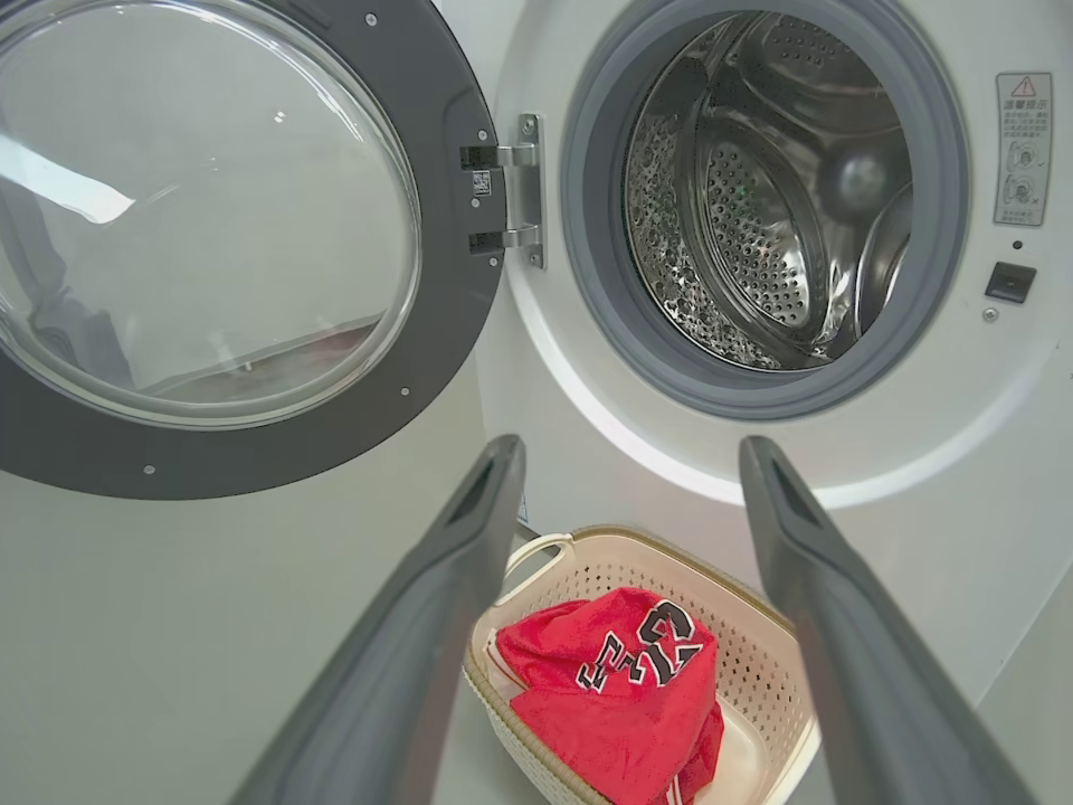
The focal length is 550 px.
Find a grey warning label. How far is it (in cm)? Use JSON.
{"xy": [1026, 87], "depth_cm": 27.4}
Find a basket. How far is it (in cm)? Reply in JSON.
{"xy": [608, 557], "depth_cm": 59.2}
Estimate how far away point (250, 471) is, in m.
0.45
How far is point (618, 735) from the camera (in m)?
0.40
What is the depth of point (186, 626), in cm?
62.8
